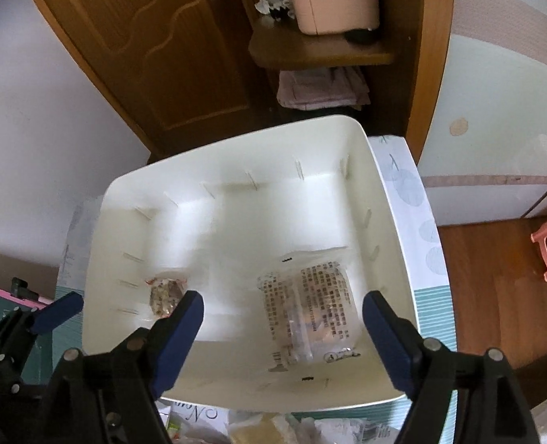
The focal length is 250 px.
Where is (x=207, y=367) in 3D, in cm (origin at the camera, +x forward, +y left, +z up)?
(22.2, 7.1, -15.3)

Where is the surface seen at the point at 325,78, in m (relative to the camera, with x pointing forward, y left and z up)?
(0.660, -0.156, 0.446)

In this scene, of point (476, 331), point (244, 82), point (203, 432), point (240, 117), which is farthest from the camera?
point (240, 117)

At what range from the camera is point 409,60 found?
296mm

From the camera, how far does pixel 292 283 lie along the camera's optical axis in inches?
7.94

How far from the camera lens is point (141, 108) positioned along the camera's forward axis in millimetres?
1085

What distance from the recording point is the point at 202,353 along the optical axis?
0.758 ft

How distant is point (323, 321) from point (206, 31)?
1.055m

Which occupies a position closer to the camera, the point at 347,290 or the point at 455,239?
the point at 347,290

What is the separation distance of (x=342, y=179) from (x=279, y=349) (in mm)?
196

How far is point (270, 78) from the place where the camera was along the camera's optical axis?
3.052 feet

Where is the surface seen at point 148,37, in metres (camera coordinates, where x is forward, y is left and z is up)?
(0.718, 0.535, 0.779)

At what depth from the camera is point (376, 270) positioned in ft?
0.699

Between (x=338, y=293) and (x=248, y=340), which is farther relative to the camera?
(x=248, y=340)

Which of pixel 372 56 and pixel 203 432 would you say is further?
pixel 372 56

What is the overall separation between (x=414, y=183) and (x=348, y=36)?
34.0cm

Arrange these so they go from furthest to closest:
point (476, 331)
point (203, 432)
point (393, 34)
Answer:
point (476, 331) → point (393, 34) → point (203, 432)

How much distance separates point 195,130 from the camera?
1.254 metres

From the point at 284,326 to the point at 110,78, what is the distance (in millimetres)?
1334

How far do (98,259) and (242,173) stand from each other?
0.202 metres

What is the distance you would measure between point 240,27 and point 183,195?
2.757 ft

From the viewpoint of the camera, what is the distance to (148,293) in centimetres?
28.5

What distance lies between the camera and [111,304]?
0.235 meters
